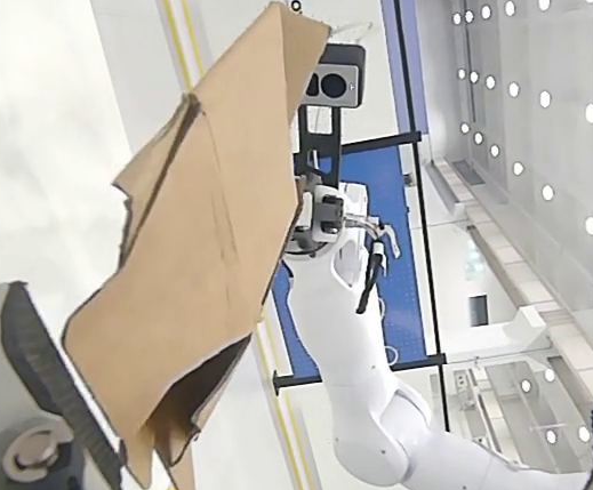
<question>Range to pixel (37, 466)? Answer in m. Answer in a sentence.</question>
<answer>That's 0.08 m.</answer>
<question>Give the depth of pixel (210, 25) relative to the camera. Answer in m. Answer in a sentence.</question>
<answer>I'd estimate 3.04 m.</answer>
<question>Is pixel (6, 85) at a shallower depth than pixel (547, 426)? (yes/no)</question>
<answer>Yes.</answer>
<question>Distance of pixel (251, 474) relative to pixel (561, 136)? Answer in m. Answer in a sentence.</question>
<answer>My estimate is 5.51 m.</answer>
